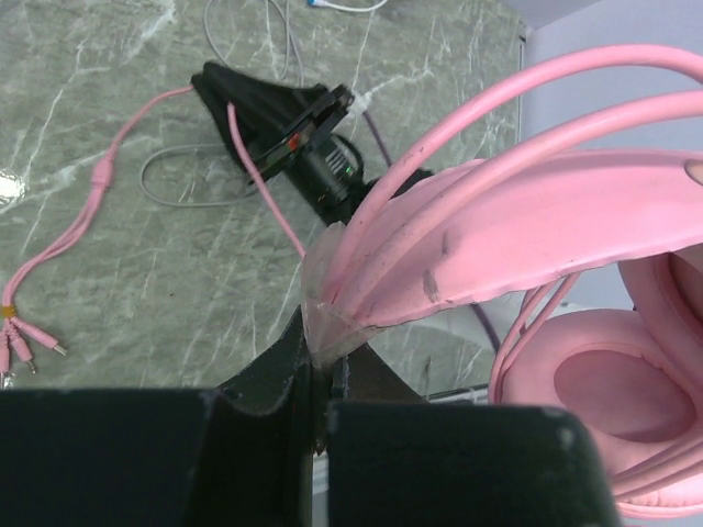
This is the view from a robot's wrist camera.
### How far is the spot at pixel (261, 251) away from the spot at pixel (455, 80) (inches)? Just the number.
17.9

### Quick one: the spot at pixel (450, 287) nearer the lens than the spot at pixel (60, 26)?
Yes

### Quick one: the spot at pixel (588, 361) or the spot at pixel (261, 251), which is farther out from the camera?
spot at pixel (261, 251)

### Which object has the greater depth, the spot at pixel (660, 384) or the spot at pixel (548, 51)?
spot at pixel (548, 51)

### Estimate how far from the lens the spot at pixel (455, 80) is. I need it in inches. Just the number.
28.0

### The spot at pixel (588, 361) is how far from the spot at pixel (450, 287) (inches)? Just the number.
6.3

